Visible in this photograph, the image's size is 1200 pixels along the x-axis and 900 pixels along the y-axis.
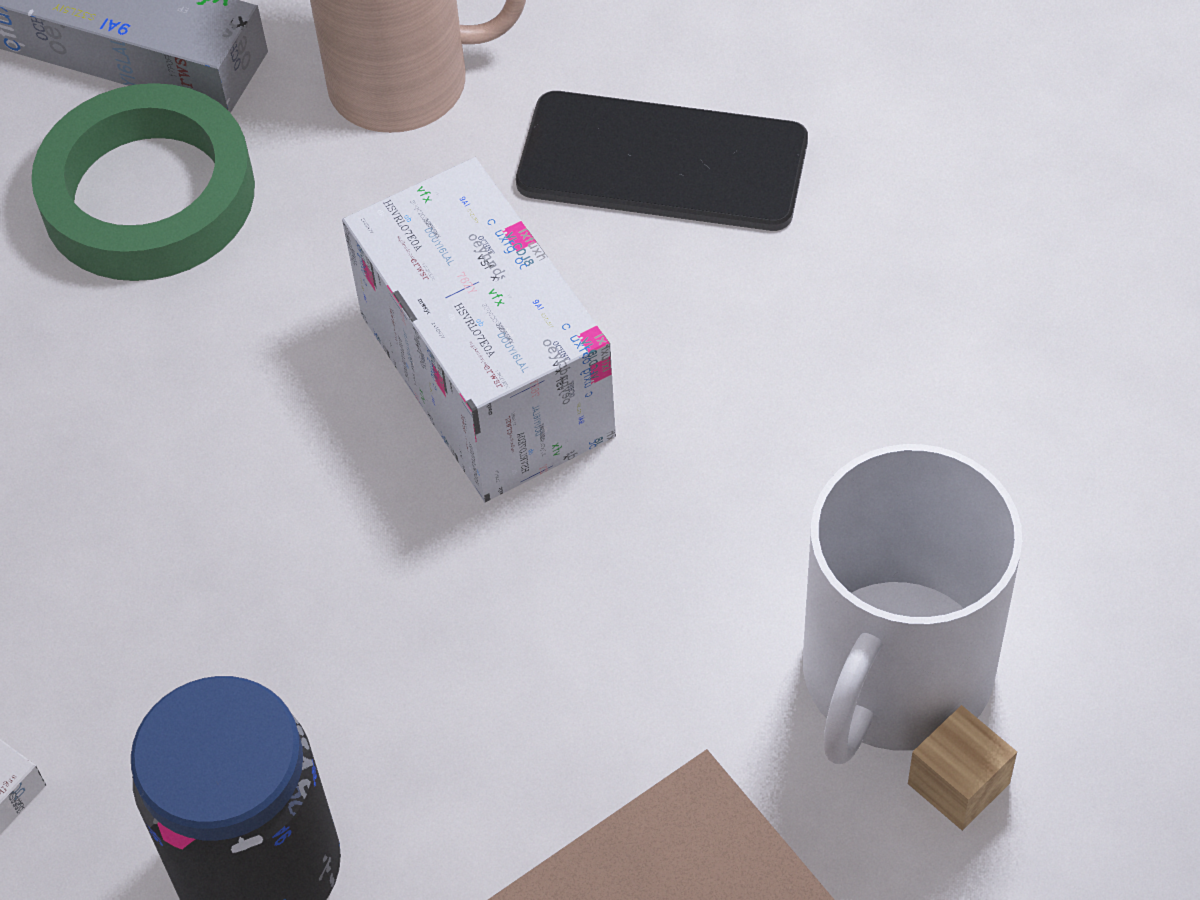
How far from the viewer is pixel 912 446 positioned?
1029 millimetres

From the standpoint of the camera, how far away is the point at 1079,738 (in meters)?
1.078

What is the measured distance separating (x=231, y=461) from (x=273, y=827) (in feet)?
0.841

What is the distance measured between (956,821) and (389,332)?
350 mm

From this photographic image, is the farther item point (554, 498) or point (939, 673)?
point (554, 498)

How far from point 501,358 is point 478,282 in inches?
1.74

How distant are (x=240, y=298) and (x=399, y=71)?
0.139 meters

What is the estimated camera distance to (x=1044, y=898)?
1038mm

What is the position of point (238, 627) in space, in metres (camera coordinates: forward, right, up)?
(1.124, -0.164, -0.080)

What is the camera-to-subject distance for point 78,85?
4.287 ft

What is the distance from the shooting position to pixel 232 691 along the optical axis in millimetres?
978

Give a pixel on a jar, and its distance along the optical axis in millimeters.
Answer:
[234,795], 953 millimeters

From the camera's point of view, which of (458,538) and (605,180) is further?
(605,180)

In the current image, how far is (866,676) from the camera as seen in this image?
0.995 meters

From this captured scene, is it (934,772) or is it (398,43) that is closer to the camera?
(934,772)

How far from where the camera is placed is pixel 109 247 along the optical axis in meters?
1.216

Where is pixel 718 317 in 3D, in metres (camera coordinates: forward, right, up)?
(1.208, 0.058, 0.065)

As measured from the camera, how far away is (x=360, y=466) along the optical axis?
1169mm
